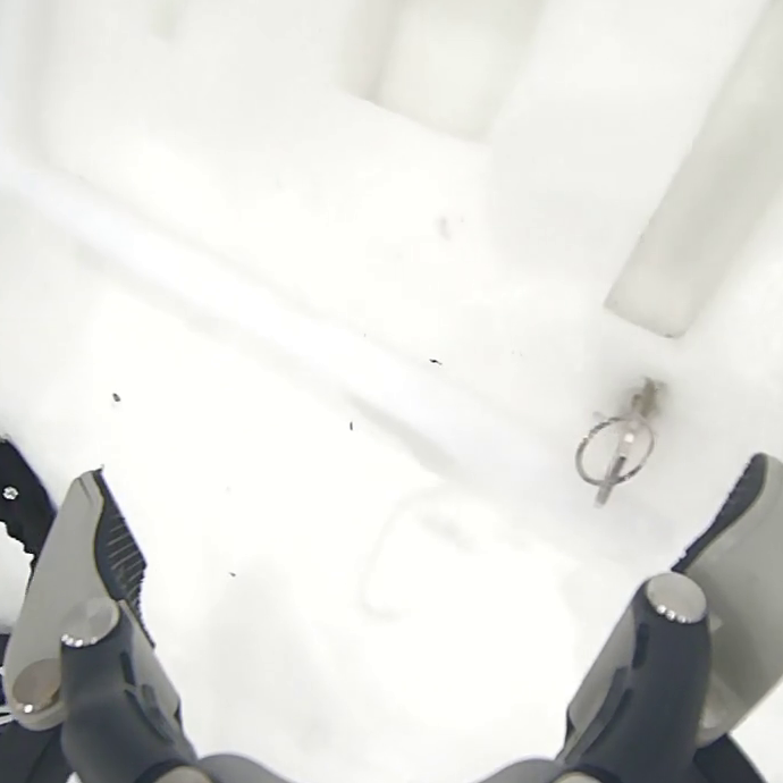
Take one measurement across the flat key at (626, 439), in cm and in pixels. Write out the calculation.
True size ≈ 1.7 cm
Endpoints: (605, 416), (646, 461)
Size in pixels = sqrt((646 - 605)^2 + (461 - 416)^2) = 61 px
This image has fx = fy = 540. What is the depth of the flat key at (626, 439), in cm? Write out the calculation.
Distance = focal length * true size / size in pixels = 540 * 1.7 / 61 = 15.0 cm
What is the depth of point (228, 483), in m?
0.262
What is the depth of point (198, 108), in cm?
17.1
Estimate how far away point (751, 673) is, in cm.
7.9
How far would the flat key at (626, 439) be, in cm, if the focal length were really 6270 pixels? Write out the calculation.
Distance = focal length * true size / size in pixels = 6270 * 1.7 / 61 = 174.7 cm
